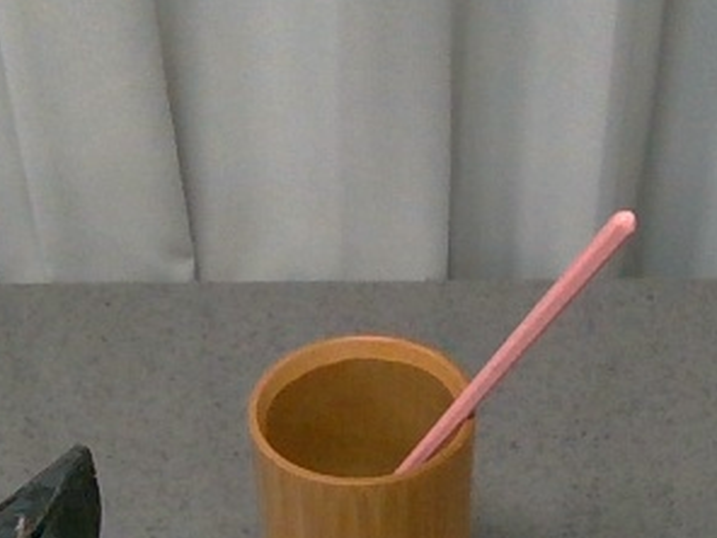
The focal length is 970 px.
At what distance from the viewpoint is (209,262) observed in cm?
68.0

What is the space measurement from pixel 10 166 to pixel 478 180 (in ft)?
1.012

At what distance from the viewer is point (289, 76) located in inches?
23.29

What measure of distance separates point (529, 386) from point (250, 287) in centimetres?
20.2

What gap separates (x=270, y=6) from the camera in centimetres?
57.3

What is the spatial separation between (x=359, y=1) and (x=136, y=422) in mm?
269

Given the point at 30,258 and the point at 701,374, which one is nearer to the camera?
the point at 701,374

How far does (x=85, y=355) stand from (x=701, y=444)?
0.360 meters

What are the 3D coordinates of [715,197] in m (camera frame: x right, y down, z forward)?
(0.247, -0.050, 0.657)

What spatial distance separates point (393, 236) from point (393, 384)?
0.884ft

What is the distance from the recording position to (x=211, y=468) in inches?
19.88

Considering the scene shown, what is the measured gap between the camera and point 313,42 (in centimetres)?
57.3

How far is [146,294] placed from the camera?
646 mm

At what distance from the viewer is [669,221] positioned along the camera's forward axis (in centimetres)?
68.8

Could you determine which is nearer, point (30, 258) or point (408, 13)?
point (408, 13)

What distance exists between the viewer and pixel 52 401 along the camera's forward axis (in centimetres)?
55.7

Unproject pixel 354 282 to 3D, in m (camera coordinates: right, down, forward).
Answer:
(-0.002, 0.009, 0.653)

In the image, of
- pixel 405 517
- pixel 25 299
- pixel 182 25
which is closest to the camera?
pixel 405 517

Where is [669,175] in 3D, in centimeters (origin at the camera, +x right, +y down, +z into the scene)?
(22.0, -6.6, 67.3)

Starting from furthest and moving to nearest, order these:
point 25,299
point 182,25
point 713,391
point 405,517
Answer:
point 25,299, point 182,25, point 713,391, point 405,517

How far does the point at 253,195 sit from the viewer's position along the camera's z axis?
647 millimetres

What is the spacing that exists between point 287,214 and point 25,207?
17.2 cm

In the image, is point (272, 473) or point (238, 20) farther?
point (238, 20)
